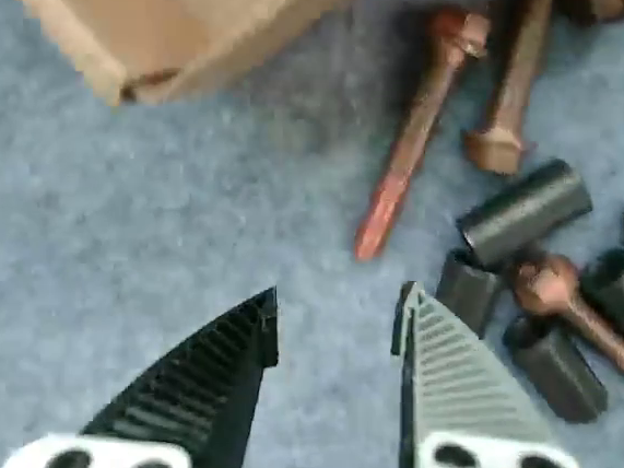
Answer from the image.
Point 374,178 has a depth from the camera of 14 centimetres.
Measured point to point, point 162,410 and point 353,280 are 8 centimetres apart.
By my estimate, point 603,312 is 15 centimetres from the camera.
